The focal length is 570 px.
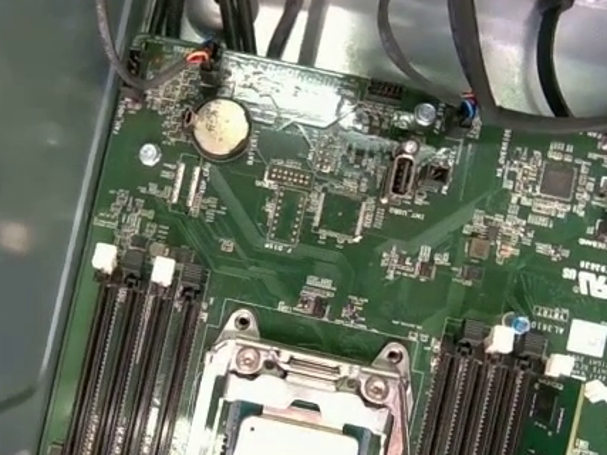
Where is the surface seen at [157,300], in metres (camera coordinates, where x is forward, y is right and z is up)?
(0.195, -0.052, -0.026)

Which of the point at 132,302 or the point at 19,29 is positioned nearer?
the point at 19,29

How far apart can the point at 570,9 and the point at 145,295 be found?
0.196 m

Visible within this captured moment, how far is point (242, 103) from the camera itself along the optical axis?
8.01 inches

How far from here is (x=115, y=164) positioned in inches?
8.03

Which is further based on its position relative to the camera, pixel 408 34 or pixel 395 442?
pixel 408 34

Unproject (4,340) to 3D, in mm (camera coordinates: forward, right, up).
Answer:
(155, -88, -33)

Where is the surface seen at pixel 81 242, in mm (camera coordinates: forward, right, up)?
(199, -81, -5)

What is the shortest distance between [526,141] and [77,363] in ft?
0.598

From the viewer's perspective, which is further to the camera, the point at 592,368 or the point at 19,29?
the point at 592,368

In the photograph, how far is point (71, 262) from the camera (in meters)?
0.194

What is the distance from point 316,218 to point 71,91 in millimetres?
92

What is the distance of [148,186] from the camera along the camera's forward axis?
0.204 meters

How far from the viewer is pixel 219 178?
206 mm

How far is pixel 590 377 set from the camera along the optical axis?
20.8 cm

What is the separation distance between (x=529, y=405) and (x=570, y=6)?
14.8 centimetres

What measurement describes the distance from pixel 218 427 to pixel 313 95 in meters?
0.125

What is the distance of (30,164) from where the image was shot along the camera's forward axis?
15.3cm

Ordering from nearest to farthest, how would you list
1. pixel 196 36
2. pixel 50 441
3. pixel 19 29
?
pixel 19 29, pixel 50 441, pixel 196 36

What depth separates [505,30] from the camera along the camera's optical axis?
0.232 metres

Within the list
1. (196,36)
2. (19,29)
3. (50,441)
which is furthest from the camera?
(196,36)

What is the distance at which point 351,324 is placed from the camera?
20.4 centimetres

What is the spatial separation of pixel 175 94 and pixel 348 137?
0.065m
